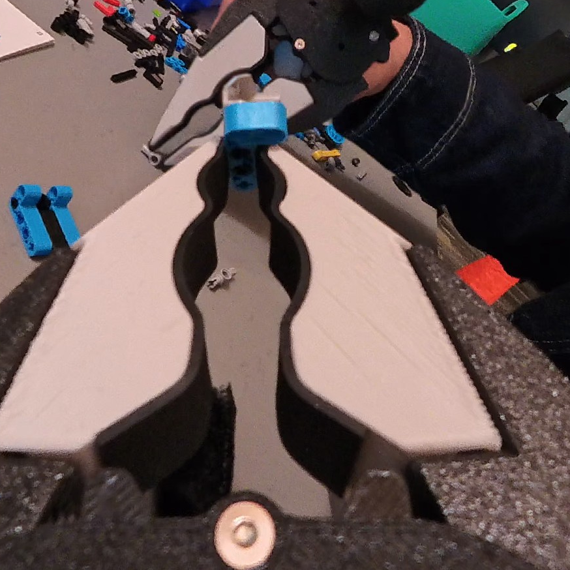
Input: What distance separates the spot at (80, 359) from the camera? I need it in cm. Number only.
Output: 7.5
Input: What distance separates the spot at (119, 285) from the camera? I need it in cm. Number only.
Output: 8.6
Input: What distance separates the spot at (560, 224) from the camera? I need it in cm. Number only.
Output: 42.6
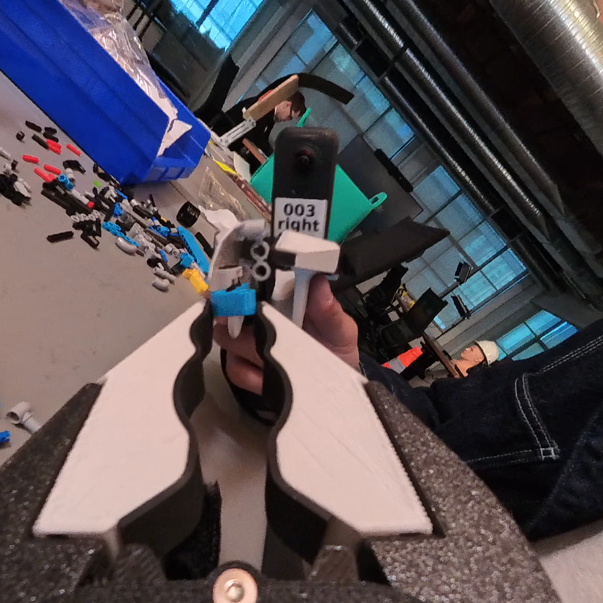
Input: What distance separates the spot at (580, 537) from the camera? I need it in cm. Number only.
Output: 28.1
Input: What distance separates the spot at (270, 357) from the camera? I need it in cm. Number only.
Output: 10.2
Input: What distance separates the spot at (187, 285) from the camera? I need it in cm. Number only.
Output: 41.9
